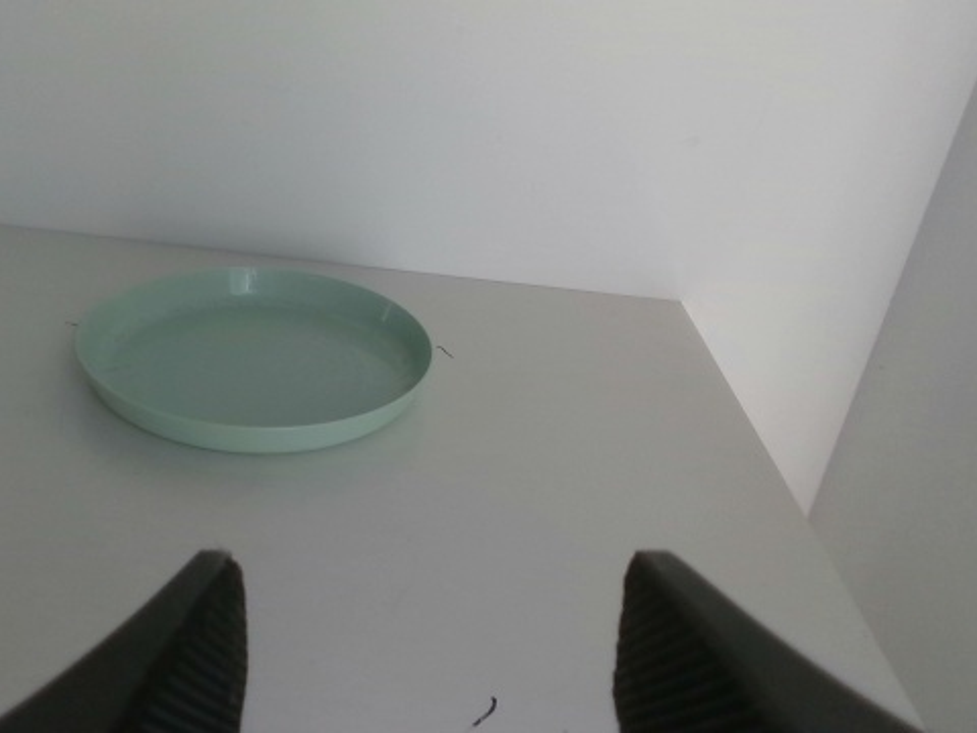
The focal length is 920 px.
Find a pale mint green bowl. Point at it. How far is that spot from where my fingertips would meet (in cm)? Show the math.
Where the fingertips would meet: at (442, 609), depth ≈ 11.9 cm
Pale mint green bowl: at (253, 359), depth ≈ 49.9 cm
Forward = object depth − fingertip depth = 49.9 − 11.9 = 38.0 cm
Right of the fingertips ≈ -8.1 cm
Down from the fingertips ≈ -3.4 cm
Straight-line distance = √(forward² + right² + down²) = √(38.0² + (-8.1)² + (-3.4)²) = 39.0 cm
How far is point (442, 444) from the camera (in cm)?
44.9
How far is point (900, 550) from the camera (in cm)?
60.6
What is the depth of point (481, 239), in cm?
63.6
